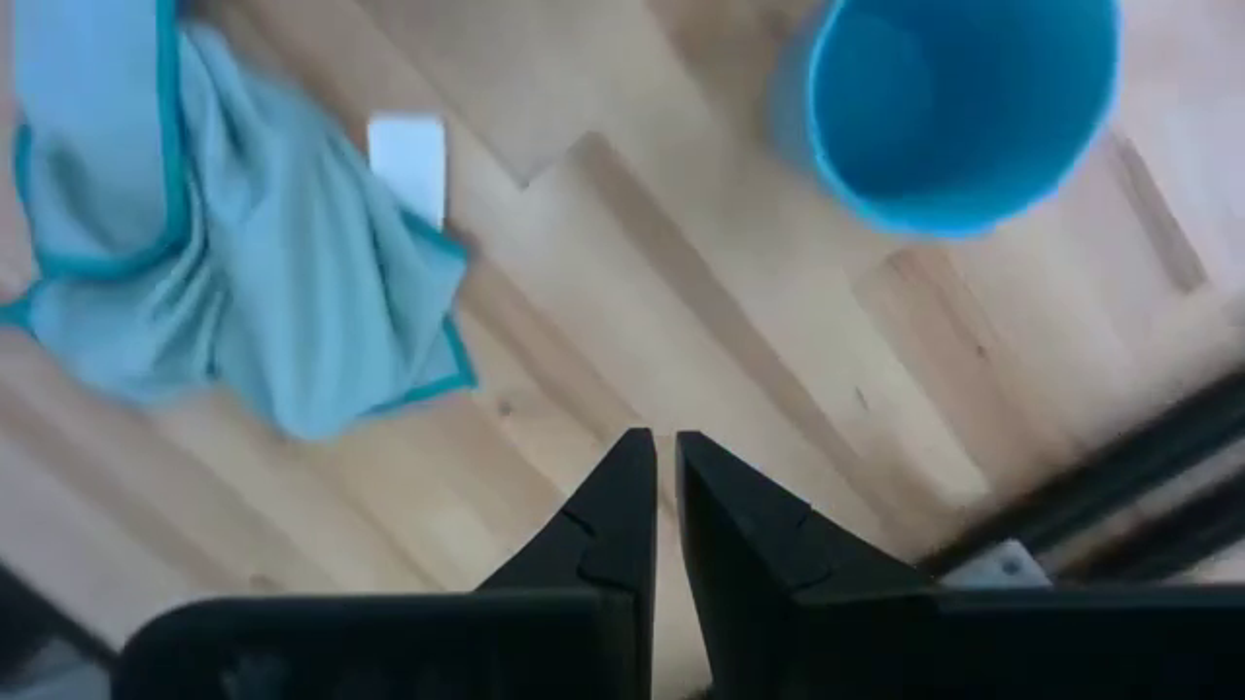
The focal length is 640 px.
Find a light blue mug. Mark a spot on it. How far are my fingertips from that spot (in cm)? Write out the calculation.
Where the fingertips would meet: pixel (681, 455), depth ≈ 10.9 cm
Light blue mug: pixel (956, 107), depth ≈ 25.1 cm
Ahead = object depth - fingertip depth = 25.1 - 10.9 = 14.2 cm
Right of the fingertips ≈ 12.4 cm
Down from the fingertips ≈ -11.4 cm
Total distance = √(ahead² + right² + down²) = √(14.2² + 12.4² + (-11.4)²) = 22.0 cm
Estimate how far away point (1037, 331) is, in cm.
29.8
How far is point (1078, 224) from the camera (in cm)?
28.2
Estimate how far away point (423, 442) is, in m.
0.32
